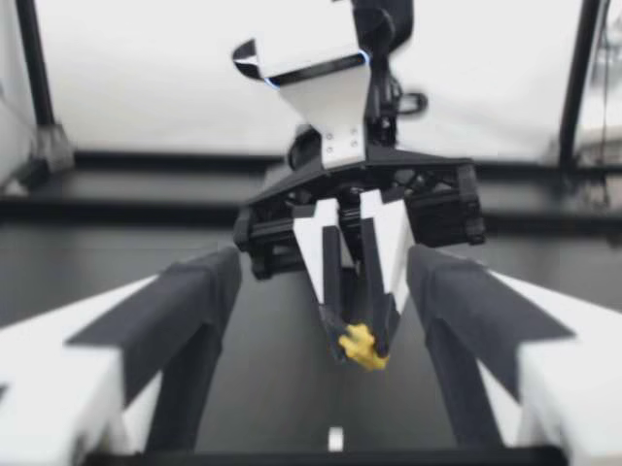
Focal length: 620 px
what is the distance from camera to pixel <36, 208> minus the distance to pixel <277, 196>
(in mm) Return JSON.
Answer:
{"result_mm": 397}
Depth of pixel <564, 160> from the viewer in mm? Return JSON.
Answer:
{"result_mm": 869}
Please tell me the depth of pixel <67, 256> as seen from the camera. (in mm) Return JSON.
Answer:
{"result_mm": 632}
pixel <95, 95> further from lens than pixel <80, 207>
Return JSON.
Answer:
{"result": true}
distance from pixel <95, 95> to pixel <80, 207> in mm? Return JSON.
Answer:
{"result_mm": 235}
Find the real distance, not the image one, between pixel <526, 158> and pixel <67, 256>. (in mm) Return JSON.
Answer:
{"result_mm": 619}
